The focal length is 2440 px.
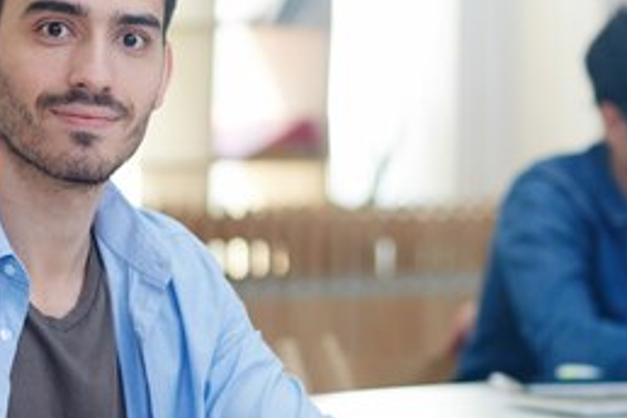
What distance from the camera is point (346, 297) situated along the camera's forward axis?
6.42 metres

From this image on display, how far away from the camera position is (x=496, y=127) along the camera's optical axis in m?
7.53

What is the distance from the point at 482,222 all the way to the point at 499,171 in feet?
2.56

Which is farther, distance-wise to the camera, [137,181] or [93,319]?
[137,181]

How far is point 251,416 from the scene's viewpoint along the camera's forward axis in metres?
2.57

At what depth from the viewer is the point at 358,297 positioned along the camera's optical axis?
645cm

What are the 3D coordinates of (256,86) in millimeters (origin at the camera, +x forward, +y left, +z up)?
(7257, 170, 365)

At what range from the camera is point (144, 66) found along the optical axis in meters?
2.46

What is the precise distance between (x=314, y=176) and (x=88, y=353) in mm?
4873

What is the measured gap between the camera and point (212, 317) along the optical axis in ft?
8.54

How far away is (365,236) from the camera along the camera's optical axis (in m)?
6.51

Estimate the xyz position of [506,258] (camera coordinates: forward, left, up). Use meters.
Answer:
(4.04, -0.32, -0.08)

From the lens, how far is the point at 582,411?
11.1 ft

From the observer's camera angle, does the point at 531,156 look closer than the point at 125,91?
No

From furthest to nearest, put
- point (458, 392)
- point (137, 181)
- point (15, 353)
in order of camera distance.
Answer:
point (137, 181) > point (458, 392) > point (15, 353)

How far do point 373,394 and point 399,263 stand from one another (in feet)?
9.04

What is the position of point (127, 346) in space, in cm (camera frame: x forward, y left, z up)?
(253, 19, -14)

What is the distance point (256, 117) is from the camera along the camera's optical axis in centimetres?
726

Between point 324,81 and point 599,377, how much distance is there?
3.62 metres

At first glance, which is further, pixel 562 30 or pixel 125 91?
pixel 562 30

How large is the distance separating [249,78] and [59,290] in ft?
15.6

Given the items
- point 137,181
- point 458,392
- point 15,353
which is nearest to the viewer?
point 15,353

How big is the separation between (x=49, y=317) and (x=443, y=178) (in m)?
5.08
